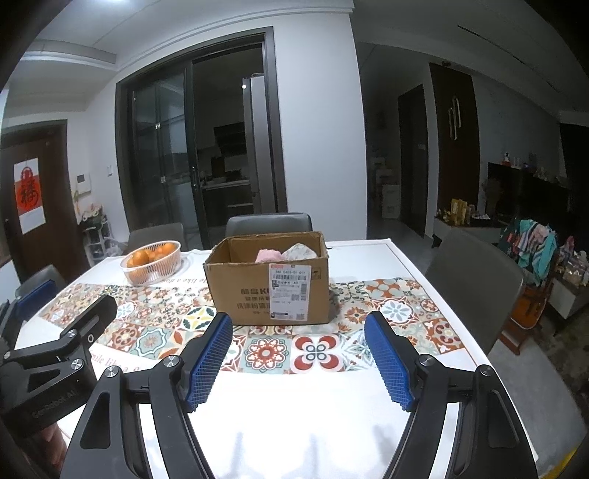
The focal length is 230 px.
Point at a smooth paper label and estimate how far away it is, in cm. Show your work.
Position in the image: (289, 280)
Edge pixels: (269, 291), (308, 293)
Size in the image = √((308 − 269)² + (293 − 291)²) = 39 px
Real size ≈ 7.2 cm
Distance from the camera = focal length × real size ÷ size in the image = 230 × 7.2 ÷ 39 = 42.5 cm
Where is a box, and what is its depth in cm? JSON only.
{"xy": [238, 282], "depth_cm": 40.9}
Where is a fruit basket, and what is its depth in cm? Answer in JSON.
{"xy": [158, 260], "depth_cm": 64.0}
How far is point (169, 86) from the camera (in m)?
1.333
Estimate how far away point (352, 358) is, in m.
0.360
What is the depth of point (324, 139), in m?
1.431
